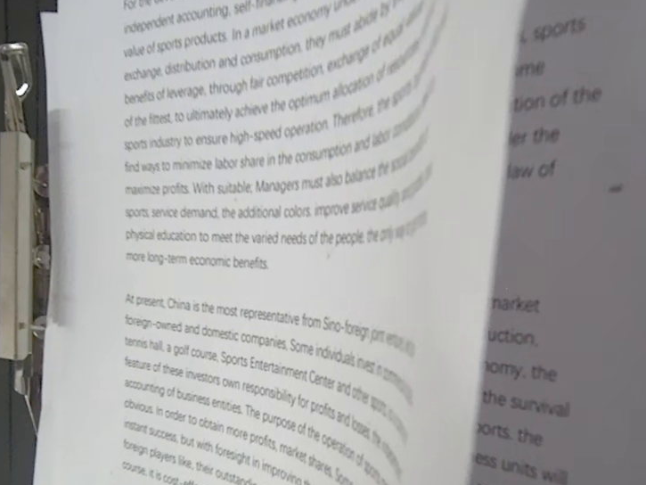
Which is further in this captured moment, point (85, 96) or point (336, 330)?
point (85, 96)

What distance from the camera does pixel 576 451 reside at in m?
0.114

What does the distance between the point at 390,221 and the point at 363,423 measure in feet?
0.153

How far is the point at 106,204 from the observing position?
0.686 ft

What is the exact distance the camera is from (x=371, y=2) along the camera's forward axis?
15.3cm

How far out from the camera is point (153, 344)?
19.1 cm

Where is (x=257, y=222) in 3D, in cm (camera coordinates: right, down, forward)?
(-1.8, -0.4, 17.0)

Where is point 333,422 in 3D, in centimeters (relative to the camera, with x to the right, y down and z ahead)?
(0.3, 4.4, 15.0)

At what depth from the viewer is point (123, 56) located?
0.682 ft

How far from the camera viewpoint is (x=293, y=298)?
0.161 metres

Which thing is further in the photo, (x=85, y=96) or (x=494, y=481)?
(x=85, y=96)

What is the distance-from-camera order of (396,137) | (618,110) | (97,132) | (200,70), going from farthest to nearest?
1. (97,132)
2. (200,70)
3. (396,137)
4. (618,110)

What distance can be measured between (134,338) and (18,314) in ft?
0.133

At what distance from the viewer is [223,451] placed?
0.172 metres

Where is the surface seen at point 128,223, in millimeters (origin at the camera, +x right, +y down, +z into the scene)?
(-62, -4, 202)

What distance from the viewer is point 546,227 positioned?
0.122 meters

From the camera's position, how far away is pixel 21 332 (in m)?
0.203

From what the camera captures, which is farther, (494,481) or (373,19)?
(373,19)

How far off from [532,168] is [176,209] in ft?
0.354

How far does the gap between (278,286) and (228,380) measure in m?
0.031

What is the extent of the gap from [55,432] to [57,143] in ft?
0.323

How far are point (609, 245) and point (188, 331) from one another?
0.121m

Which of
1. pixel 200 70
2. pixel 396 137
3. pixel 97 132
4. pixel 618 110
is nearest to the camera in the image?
pixel 618 110
